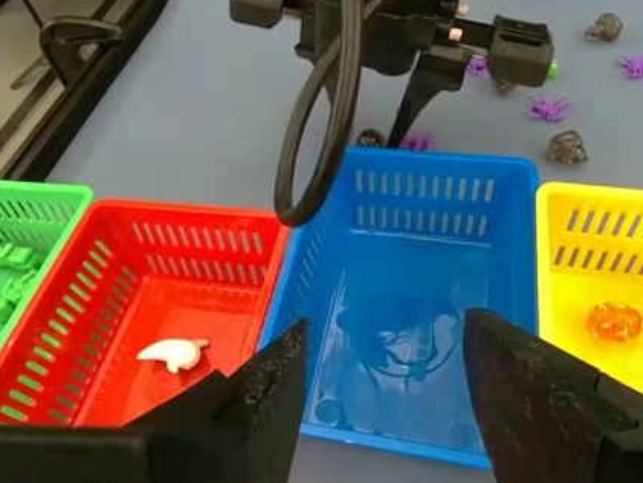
**Point (9, 196) and the blue plastic basket at pixel (402, 295): distance (cm)? Just the number.**
23.3

**Please tell me the depth of the blue plastic basket at pixel (402, 295) as seen from the camera. (Unit: cm) Just the number.**
27.3

**Taking point (9, 196) as the reference, how far behind it is point (483, 145) in depth (cm)? Just the number.**
4.8

**Tell me if point (491, 81) is farther away than point (257, 220).**
yes

**Checking: how far is point (261, 259) from my camera right now (cm)? Just the number.**
26.7

**i need the depth for point (466, 410)
(Unit: cm) Just the number.**
23.1

